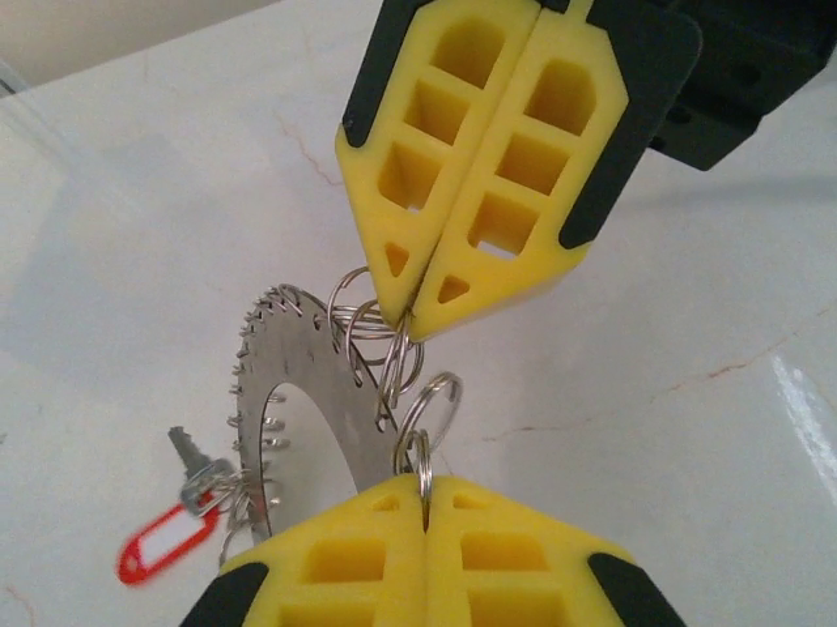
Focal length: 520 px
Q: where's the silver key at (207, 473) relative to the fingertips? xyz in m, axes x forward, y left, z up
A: (0.137, 0.097, -0.038)
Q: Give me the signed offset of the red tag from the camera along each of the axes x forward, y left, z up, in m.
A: (0.220, 0.115, -0.102)
